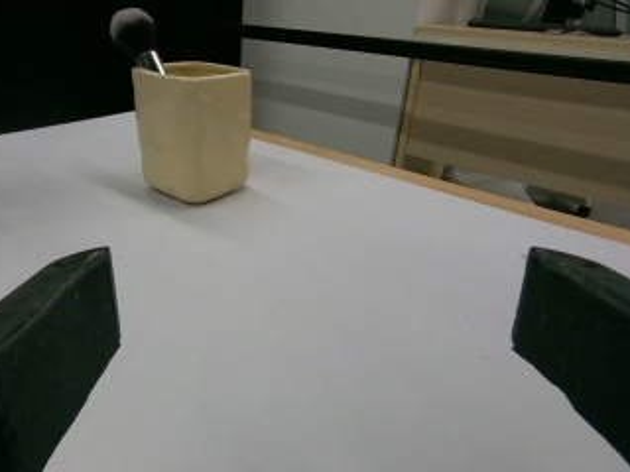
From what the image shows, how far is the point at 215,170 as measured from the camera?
37.2 centimetres

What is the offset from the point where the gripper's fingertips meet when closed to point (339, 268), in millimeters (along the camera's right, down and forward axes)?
(18, 17, 198)

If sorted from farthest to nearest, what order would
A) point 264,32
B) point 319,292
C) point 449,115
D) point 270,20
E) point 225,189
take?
point 270,20, point 449,115, point 264,32, point 225,189, point 319,292

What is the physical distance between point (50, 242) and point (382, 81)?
139.0cm

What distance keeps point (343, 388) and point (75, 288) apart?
163 mm

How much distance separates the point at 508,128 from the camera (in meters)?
1.394

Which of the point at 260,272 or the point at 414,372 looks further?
the point at 260,272

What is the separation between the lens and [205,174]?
0.365m

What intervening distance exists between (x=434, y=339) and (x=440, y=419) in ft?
0.187

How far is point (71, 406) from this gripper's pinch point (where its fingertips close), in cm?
6.3

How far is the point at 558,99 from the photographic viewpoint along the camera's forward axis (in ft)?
4.241

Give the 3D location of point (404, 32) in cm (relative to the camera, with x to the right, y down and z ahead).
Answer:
(28.4, -65.4, 139.9)

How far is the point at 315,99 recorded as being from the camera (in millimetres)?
1669

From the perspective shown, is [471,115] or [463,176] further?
[463,176]

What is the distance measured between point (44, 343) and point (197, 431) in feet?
0.445

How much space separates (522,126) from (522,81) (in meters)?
0.133

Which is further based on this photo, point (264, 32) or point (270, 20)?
point (270, 20)

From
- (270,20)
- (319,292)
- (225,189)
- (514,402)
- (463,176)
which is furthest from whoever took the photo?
(463,176)

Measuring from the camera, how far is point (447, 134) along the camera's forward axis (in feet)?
4.924

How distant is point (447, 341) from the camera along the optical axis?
9.93 inches

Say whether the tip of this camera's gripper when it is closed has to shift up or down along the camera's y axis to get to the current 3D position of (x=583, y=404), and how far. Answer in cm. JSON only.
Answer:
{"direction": "down", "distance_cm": 2.3}

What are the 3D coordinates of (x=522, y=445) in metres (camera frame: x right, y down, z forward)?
(0.090, 0.092, 0.195)

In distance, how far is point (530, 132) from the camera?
1364 millimetres

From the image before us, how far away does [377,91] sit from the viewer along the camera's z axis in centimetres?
153.2

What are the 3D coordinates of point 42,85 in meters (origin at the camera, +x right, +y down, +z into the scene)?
(-0.641, -0.354, 0.946)

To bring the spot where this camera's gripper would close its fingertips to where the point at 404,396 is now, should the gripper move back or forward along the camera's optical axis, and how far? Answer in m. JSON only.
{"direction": "forward", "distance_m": 0.100}

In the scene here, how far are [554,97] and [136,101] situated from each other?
50.87 inches
